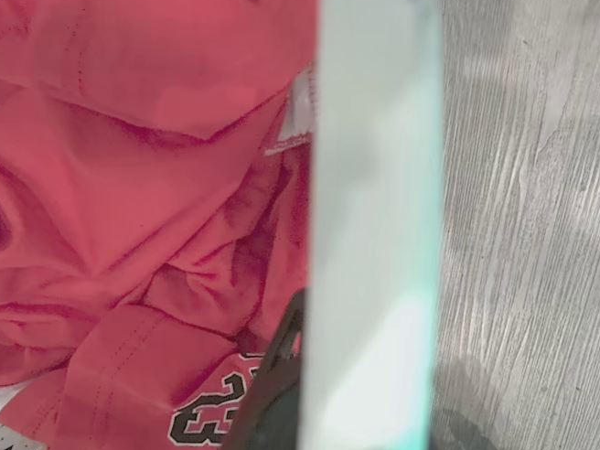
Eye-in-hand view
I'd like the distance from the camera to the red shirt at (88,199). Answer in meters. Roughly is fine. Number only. 0.15
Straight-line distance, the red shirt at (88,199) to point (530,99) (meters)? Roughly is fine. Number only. 0.28
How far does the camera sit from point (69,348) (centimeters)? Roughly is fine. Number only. 19
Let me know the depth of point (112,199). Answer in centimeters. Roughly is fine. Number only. 15
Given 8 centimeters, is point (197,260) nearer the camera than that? no
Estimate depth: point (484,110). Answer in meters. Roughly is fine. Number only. 0.30
